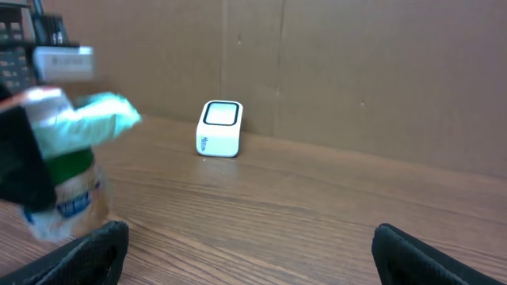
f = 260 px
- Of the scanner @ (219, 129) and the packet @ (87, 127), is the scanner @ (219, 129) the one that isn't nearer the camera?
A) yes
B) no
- A
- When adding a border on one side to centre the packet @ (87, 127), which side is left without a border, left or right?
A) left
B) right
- B
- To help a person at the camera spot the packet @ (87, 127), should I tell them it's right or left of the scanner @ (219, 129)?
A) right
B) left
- B
